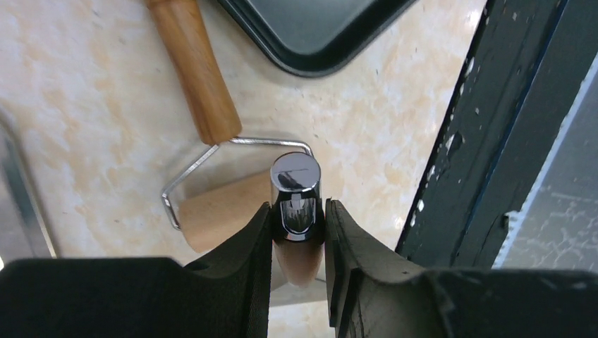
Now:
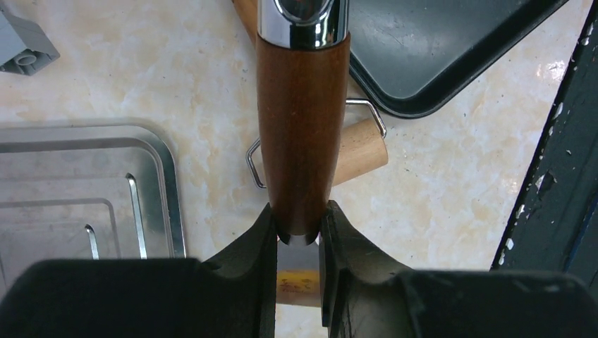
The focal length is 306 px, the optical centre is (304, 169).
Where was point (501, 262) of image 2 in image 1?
[412, 223]
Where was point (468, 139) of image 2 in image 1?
[380, 100]
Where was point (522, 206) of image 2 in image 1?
[433, 168]
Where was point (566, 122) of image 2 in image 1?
[476, 79]
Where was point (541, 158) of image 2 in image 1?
[451, 118]
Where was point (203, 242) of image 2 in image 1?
[78, 234]
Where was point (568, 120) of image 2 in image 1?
[478, 77]
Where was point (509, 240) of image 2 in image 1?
[420, 201]
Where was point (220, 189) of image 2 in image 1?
[89, 170]
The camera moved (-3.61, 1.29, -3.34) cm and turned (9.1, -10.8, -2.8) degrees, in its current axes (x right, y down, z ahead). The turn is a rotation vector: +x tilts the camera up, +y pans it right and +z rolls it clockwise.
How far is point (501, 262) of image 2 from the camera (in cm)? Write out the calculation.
Same point in image 1: (412, 223)
Lens distortion: small
Corrected for the turn = (412, 223) rotated by (-9.1, 10.8, 2.8) degrees = (485, 290)
Parallax in y = 290 - 262 = 28 px
Pixels from centre = 290 - 169 = 121 px
Depth = (focal length * move down - pixels from centre * move ahead) / parallax = (306 * 1.29 - 121 * (-3.34)) / 28 = (394.74 - (-404.14)) / 28 = 798.88 / 28 = 28.5 cm
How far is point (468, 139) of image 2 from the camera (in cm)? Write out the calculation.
Same point in image 1: (380, 100)
Lens distortion: small
Corrected for the turn = (380, 100) rotated by (-9.1, 10.8, 2.8) degrees = (445, 152)
Parallax in x = 445 - 468 = -23 px
Pixels from centre = 445 - 304 = 141 px
Depth = (focal length * move right - pixels from centre * move ahead) / parallax = (306 * (-3.61) - 141 * (-3.34)) / (-23) = (-1104.66 - (-470.94)) / (-23) = -633.72 / (-23) = 27.6 cm
